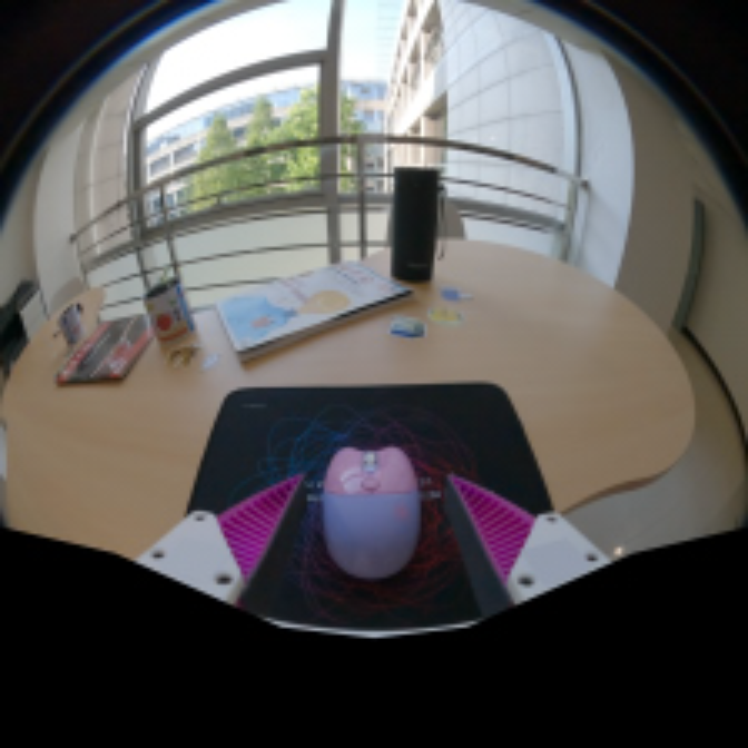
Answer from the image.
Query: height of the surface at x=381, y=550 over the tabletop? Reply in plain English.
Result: It's 3.5 cm up.
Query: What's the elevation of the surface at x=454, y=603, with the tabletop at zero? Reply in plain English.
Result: It's 0.0 cm up.
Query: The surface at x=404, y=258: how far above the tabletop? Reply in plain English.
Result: It's 4.4 cm up.
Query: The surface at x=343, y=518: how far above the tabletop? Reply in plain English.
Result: Its height is 4.3 cm.
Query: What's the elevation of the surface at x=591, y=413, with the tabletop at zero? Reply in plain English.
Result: It's 0.0 cm up.
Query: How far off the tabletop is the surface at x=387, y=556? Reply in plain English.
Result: Its height is 3.2 cm.
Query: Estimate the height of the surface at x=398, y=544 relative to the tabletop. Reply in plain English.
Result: It's 3.5 cm up.
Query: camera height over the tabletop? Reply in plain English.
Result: The camera is at 20.9 cm.
